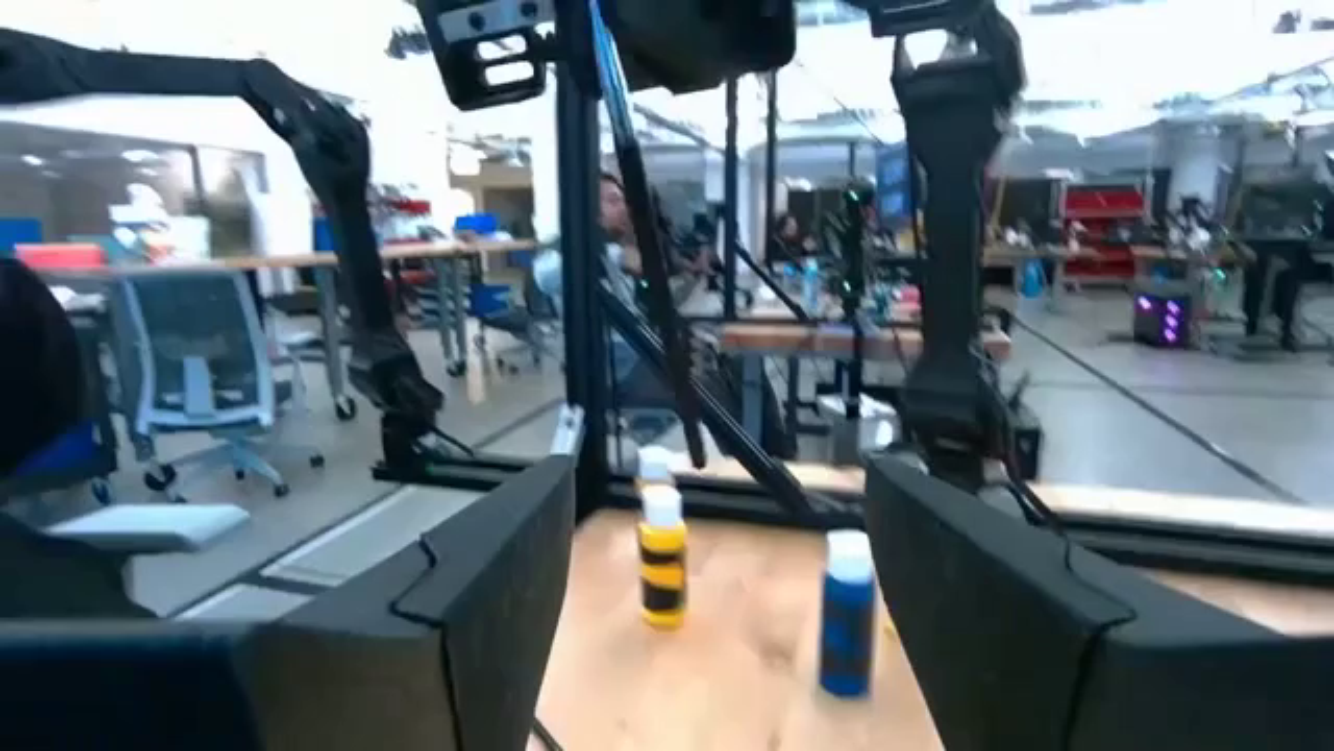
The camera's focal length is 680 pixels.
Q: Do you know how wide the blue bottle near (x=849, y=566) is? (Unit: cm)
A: About 3 cm, judging by the image.
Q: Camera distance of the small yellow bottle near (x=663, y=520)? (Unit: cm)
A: Looks like 49 cm.
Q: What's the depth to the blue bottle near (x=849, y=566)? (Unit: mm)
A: Maybe 409 mm.
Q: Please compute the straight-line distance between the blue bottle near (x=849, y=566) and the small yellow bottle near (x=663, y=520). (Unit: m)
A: Just about 0.14 m.
